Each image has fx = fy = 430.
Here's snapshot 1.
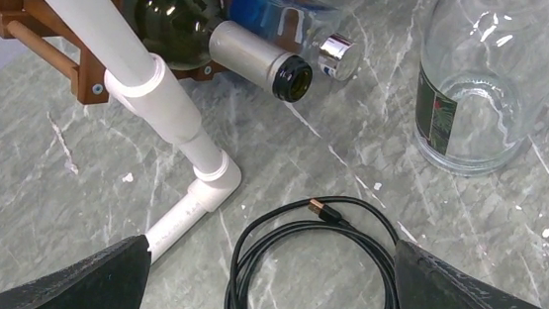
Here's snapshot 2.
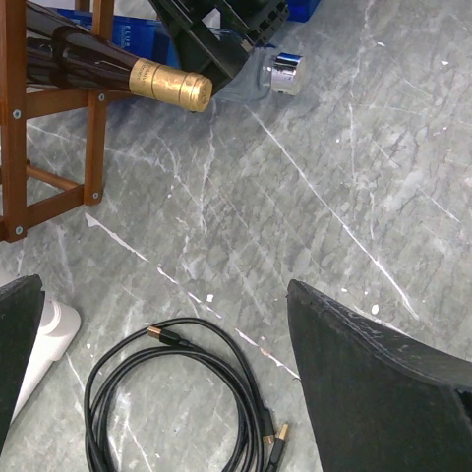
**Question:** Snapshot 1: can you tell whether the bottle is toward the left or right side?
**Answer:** Right

